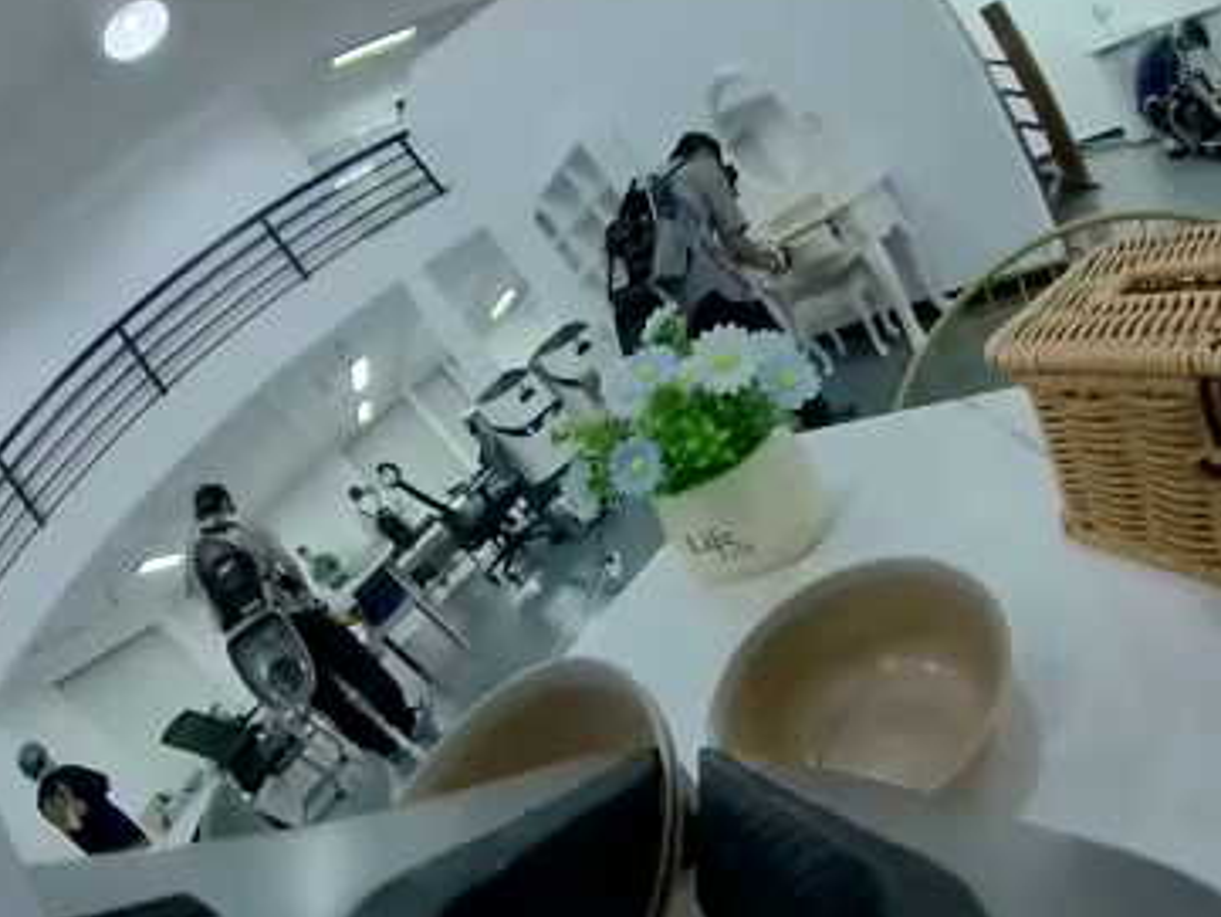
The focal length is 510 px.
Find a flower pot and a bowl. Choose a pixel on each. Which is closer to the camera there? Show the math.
Flower pot: pixel (749, 519), depth ≈ 33.4 cm
Bowl: pixel (877, 678), depth ≈ 21.1 cm
Depths: 21.1 < 33.4
Answer: bowl
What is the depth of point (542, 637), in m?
2.331
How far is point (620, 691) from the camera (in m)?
0.127
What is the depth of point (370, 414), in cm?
403.1
